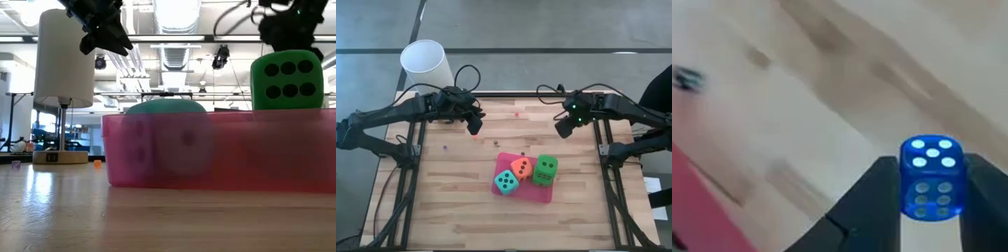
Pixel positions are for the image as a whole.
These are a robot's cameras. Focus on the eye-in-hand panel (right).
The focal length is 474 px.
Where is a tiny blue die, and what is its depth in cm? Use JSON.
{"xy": [932, 176], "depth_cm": 10.0}
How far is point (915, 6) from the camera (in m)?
0.30
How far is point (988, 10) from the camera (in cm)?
29.3
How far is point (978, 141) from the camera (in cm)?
28.8
